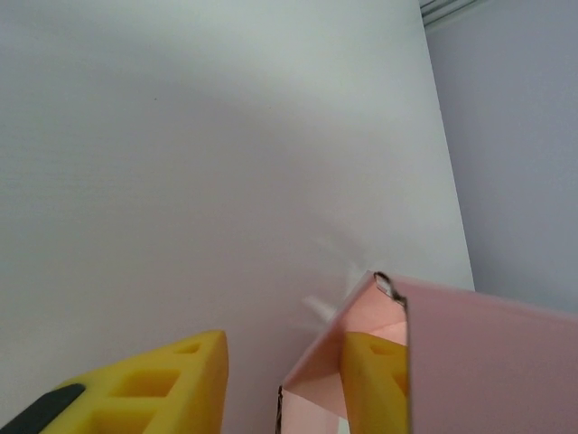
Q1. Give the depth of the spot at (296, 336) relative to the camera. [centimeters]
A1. 24.2 cm

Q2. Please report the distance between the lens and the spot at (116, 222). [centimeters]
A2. 15.8 cm

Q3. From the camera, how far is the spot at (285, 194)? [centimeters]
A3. 25.8 cm

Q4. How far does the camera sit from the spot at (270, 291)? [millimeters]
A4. 229 mm

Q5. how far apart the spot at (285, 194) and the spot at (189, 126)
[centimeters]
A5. 8.8 cm

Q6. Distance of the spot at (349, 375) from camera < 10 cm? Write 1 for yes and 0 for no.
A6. 1

